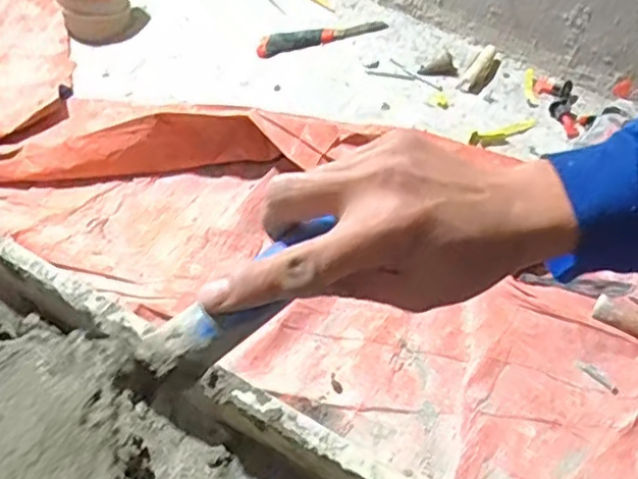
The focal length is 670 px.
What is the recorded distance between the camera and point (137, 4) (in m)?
1.153

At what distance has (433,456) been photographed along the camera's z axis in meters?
0.642

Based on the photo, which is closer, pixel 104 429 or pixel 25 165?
pixel 104 429

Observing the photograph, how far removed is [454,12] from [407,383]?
63.2 centimetres

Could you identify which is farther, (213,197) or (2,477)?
(213,197)

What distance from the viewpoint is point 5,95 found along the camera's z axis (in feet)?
3.223

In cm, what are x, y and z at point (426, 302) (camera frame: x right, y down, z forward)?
(5.0, 2.9, 31.4)

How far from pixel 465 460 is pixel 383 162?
42.6cm

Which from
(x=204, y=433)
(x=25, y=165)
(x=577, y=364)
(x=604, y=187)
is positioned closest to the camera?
(x=604, y=187)

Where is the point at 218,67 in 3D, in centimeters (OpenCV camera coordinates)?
(-15.8, -27.1, 105.6)

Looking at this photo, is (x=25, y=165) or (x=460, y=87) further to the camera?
(x=460, y=87)

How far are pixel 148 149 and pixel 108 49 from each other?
307 mm

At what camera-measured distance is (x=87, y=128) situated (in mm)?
951

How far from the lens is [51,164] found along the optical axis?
863mm

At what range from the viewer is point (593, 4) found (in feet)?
2.955

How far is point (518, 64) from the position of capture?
40.86 inches

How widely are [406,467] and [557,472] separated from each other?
0.473ft

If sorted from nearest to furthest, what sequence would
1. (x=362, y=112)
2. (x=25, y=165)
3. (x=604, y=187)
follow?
1. (x=604, y=187)
2. (x=25, y=165)
3. (x=362, y=112)

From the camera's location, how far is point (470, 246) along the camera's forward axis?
0.972ft

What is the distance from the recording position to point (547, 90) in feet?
3.274

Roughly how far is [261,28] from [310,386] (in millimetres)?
659

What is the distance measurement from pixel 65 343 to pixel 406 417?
467 millimetres

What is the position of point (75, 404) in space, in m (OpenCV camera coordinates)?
(-0.088, 0.060, 0.243)
